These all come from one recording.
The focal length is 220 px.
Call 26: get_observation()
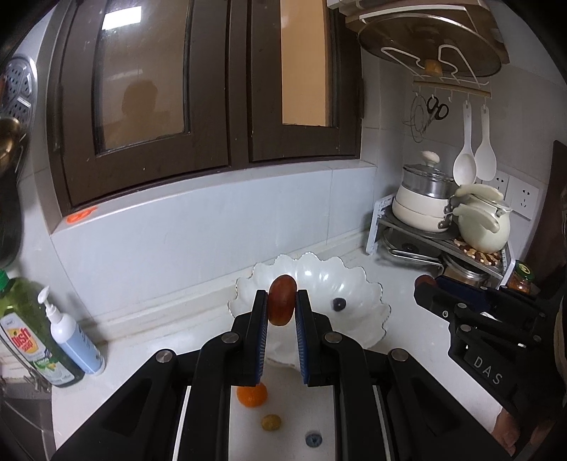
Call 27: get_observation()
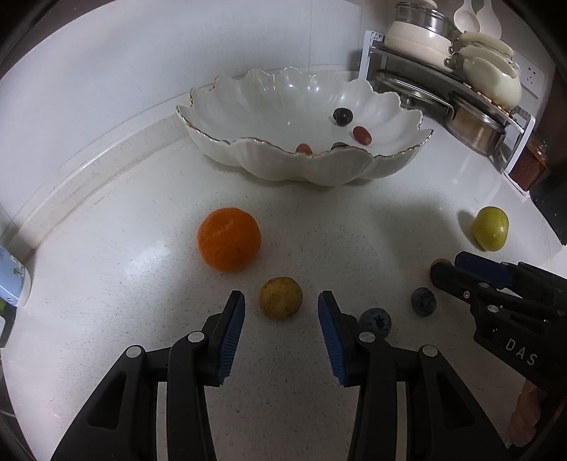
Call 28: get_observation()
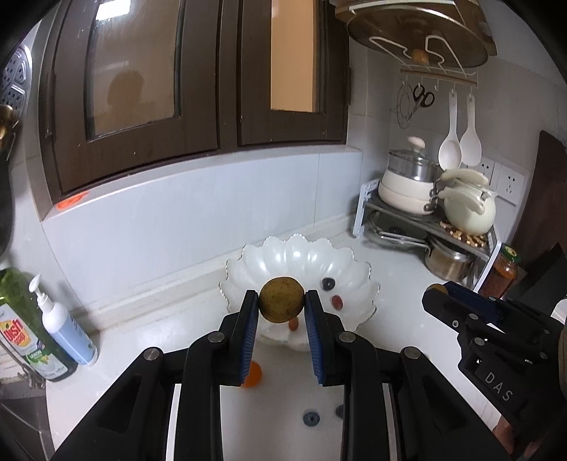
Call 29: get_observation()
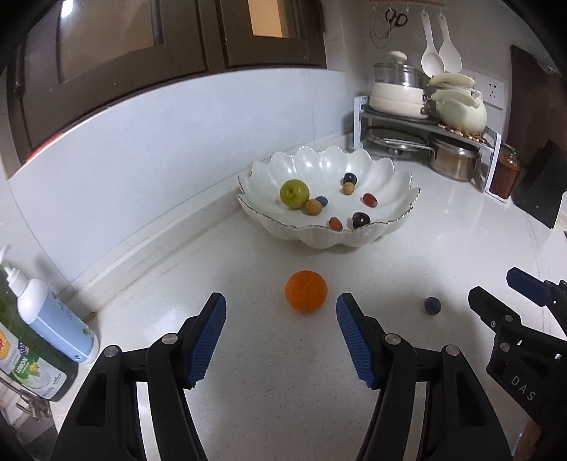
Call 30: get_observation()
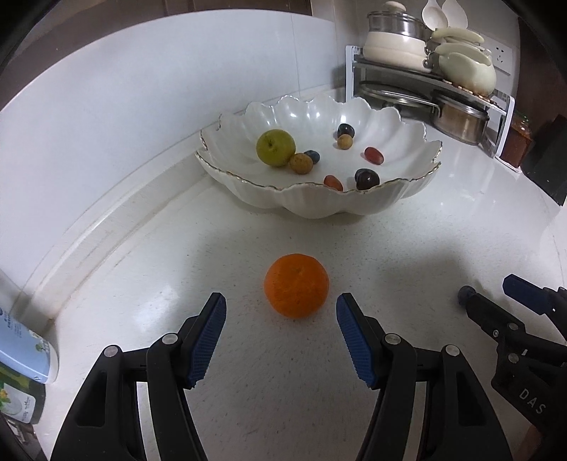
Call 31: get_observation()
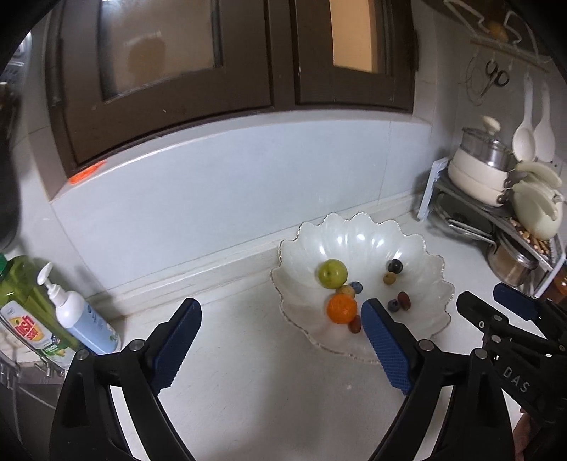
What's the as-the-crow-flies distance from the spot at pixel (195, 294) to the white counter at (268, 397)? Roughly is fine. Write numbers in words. twenty-two centimetres
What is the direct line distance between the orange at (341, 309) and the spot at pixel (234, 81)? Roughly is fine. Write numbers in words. thirty-seven centimetres
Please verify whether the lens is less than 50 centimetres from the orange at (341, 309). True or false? true
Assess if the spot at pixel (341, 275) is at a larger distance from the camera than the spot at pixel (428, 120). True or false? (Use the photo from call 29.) false
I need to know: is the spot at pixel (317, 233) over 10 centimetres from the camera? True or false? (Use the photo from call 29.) true
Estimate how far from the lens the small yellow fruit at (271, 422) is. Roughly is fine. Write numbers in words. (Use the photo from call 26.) twenty-two centimetres
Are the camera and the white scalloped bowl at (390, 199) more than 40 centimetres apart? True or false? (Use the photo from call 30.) false
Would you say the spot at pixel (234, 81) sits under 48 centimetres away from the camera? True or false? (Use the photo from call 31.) true
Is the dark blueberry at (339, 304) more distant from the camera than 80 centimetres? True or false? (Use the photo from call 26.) false
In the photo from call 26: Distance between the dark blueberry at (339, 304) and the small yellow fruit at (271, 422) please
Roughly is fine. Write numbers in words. twenty-six centimetres
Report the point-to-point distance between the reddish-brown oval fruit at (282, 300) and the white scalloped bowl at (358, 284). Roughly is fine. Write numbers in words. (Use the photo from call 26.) thirty-five centimetres
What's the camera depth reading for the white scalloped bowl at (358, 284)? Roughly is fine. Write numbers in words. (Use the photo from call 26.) forty-two centimetres
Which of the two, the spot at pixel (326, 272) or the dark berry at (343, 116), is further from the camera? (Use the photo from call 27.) the dark berry at (343, 116)
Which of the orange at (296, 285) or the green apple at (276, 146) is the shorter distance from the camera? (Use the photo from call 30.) the orange
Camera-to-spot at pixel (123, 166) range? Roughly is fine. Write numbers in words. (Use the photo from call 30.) twenty centimetres
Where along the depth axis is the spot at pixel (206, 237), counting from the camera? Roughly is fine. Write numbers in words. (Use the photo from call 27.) thirteen centimetres
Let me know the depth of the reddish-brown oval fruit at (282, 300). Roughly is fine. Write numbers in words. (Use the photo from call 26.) eleven centimetres
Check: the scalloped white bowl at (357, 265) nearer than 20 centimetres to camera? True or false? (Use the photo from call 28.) false
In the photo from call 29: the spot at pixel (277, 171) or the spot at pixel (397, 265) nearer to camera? the spot at pixel (397, 265)
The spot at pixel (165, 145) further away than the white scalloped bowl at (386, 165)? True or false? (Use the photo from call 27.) true
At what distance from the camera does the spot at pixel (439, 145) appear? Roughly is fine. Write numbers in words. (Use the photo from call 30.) seventeen centimetres
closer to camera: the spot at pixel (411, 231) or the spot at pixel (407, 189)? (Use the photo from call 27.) the spot at pixel (411, 231)
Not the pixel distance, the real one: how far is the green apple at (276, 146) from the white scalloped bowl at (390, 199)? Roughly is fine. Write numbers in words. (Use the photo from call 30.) fourteen centimetres
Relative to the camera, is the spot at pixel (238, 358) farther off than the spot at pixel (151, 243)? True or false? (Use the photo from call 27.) false
